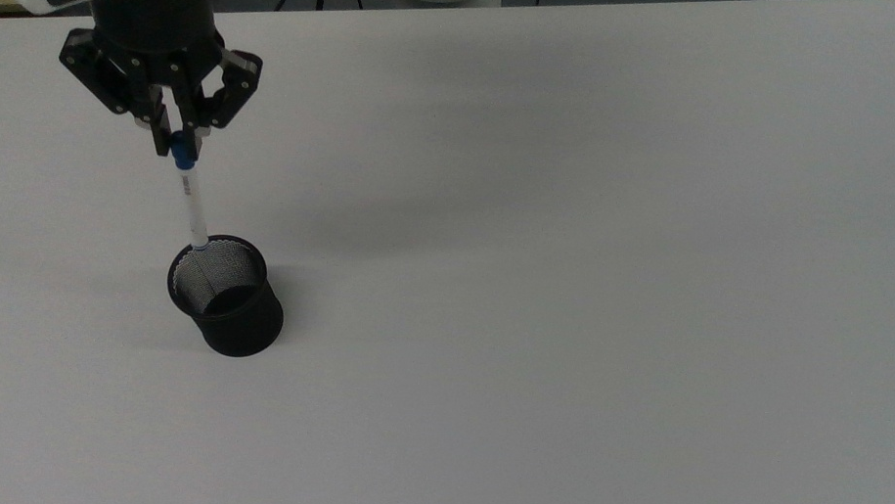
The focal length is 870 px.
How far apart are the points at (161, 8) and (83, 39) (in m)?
0.10
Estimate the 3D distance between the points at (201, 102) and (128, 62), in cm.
6.7
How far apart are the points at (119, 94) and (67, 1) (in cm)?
14.5
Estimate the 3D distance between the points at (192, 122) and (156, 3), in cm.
12.8
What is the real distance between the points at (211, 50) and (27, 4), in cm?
13.1
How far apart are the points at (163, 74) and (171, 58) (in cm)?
2.1
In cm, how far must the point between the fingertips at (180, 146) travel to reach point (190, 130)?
3.7
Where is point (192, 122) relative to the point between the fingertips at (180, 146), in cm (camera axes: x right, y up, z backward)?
2.4, 0.9, 4.0
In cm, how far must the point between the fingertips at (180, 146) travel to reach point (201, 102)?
5.5
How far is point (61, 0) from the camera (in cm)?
47.9
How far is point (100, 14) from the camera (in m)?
0.54
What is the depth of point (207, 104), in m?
0.64
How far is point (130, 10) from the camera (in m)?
0.52
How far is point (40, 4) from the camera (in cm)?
47.2
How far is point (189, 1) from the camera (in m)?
0.54
